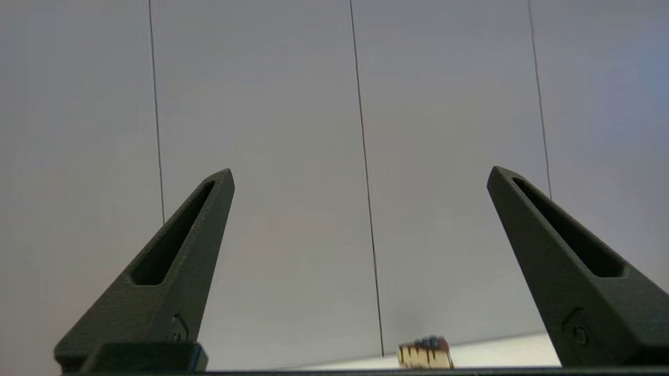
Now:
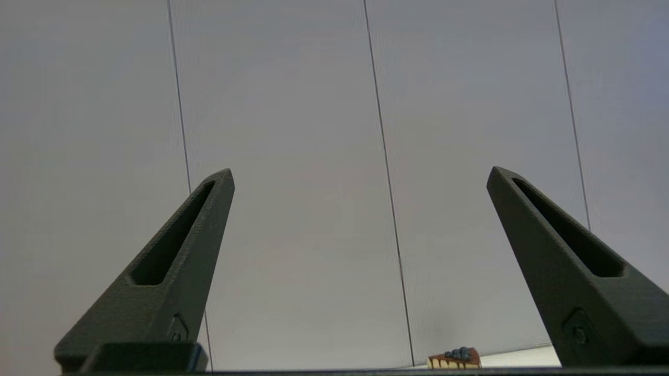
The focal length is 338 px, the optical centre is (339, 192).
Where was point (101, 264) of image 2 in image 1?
[55, 243]
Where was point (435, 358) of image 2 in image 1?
[404, 346]
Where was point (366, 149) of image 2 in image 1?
[344, 136]
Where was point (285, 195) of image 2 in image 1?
[260, 178]
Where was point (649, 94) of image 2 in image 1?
[609, 100]
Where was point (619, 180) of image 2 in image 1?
[581, 179]
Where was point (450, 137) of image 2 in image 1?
[426, 128]
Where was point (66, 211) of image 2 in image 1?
[17, 184]
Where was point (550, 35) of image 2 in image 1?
[523, 38]
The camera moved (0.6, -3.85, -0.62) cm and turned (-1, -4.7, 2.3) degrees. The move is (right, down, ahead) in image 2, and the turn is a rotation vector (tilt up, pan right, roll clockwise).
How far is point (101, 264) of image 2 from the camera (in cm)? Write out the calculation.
Match in image 1: (55, 243)
Lens distortion: small
With the camera's turn undone = (55, 243) rotated by (1, 4.7, -2.3) degrees = (102, 244)
Shift in y = 244 - 264 = -20 px
Pixels from centre = 244 - 192 = 52 px
Depth = (focal length * move down - pixels from centre * move ahead) / shift = (338 * (-3.85) - 52 * (-0.62)) / (-20) = (-1301.3 - (-32.24)) / (-20) = -1269.06 / (-20) = 63.5 cm
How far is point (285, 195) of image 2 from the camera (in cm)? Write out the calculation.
Match in image 1: (260, 178)
Lens distortion: small
With the camera's turn undone = (260, 178) rotated by (1, 4.7, -2.3) degrees = (288, 175)
Shift in y = 175 - 195 = -20 px
Pixels from centre = 175 - 192 = -17 px
Depth = (focal length * move down - pixels from centre * move ahead) / shift = (338 * (-3.85) - (-17) * (-0.62)) / (-20) = (-1301.3 - 10.54) / (-20) = -1311.84 / (-20) = 65.6 cm
